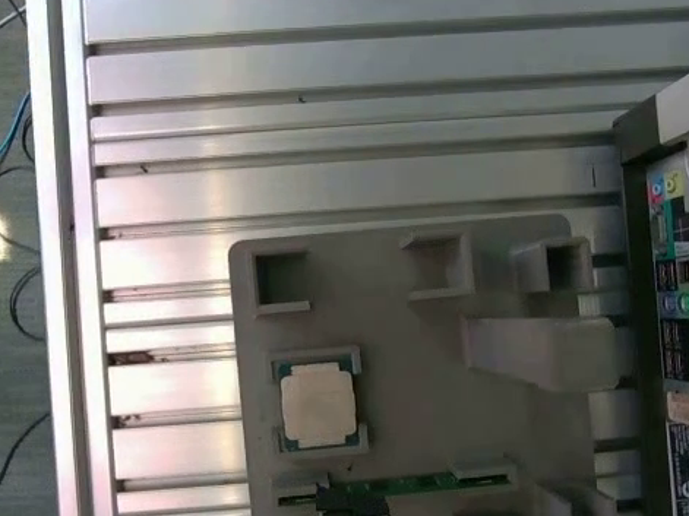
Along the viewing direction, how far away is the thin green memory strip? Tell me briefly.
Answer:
Close to 345 millimeters.
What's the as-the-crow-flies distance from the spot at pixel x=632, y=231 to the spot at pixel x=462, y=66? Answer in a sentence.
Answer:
That's roughly 149 millimeters.
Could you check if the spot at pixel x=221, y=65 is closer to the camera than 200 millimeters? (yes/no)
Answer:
No
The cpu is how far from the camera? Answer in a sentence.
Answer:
The cpu sits about 339 millimeters away.
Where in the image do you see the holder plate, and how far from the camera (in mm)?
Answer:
x=433, y=389, 359 millimeters
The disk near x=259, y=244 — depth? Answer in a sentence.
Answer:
I can't spot any disk.
